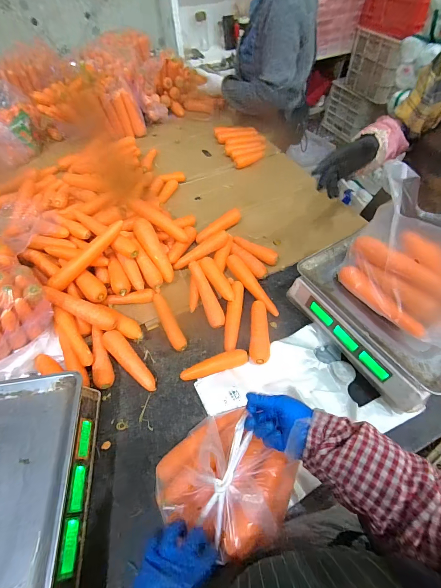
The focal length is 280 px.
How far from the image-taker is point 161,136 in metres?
1.091

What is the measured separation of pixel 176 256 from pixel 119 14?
148.5 centimetres

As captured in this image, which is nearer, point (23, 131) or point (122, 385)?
point (122, 385)

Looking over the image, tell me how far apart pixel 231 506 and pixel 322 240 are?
0.624m

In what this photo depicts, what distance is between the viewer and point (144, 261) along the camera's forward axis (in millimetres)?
657

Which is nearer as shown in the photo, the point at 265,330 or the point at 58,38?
the point at 265,330

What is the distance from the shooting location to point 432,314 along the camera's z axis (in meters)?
0.439

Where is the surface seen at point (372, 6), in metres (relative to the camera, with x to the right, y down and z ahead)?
(0.682, -1.290, 1.236)

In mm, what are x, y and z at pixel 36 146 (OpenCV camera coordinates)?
(-686, -553, 1042)

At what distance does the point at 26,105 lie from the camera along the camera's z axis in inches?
38.71

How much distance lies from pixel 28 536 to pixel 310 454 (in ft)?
1.211

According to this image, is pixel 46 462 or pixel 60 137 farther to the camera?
pixel 60 137

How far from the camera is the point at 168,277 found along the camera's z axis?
672 millimetres

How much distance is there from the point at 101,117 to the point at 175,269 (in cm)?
72.3

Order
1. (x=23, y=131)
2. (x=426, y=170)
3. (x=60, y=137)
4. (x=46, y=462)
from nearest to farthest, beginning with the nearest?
(x=46, y=462)
(x=426, y=170)
(x=23, y=131)
(x=60, y=137)

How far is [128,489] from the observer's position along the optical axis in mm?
460

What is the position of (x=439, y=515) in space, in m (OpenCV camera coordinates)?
(0.214, 0.216, 0.271)

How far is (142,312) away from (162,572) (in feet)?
1.512

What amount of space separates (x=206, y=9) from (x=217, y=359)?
5.852 feet

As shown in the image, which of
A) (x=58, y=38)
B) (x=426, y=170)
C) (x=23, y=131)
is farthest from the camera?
(x=58, y=38)

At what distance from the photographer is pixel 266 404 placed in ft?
1.268

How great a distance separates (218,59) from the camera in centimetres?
153.3

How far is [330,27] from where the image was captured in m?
1.346
